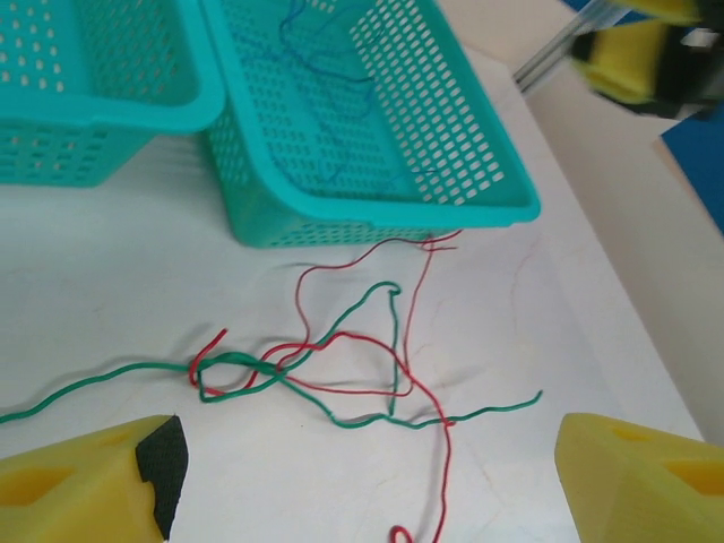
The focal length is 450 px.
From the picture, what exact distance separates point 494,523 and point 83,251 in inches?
13.03

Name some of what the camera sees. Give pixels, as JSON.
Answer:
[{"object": "red cable", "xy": [427, 390]}, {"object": "green cable", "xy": [347, 424]}]

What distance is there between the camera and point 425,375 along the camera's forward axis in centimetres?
35.2

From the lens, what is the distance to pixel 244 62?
0.388 meters

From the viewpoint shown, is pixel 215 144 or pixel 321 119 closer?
pixel 215 144

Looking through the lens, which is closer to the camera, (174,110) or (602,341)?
(174,110)

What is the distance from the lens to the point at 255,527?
9.19 inches

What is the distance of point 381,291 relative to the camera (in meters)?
0.365

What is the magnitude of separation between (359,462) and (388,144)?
0.998 ft

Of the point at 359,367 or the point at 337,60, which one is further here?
the point at 337,60

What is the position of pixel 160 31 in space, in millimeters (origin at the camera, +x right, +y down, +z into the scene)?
(-109, -129, 237)

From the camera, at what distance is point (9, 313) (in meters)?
0.213

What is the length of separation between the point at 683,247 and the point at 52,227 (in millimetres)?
771

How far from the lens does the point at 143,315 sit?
0.249m

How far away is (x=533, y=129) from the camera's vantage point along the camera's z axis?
2.400 feet

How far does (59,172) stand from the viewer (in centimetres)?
22.7

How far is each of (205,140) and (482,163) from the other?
0.762 feet

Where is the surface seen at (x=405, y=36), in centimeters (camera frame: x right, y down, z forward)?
(4.3, -23.7, 44.7)
